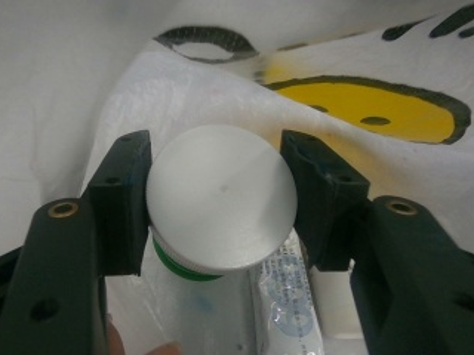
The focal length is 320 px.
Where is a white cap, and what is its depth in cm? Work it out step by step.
Location: (221, 190)
Endpoints: (203, 126), (239, 268)
Apparent span = √((239 - 203)² + (268 - 126)²) = 146 px
True span ≈ 4.5 cm
Depth = focal length · true span / apparent span = 320 · 4.5 / 146 = 9.9 cm
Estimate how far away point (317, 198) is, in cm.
8.4
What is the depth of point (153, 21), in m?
0.22
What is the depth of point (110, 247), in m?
0.08
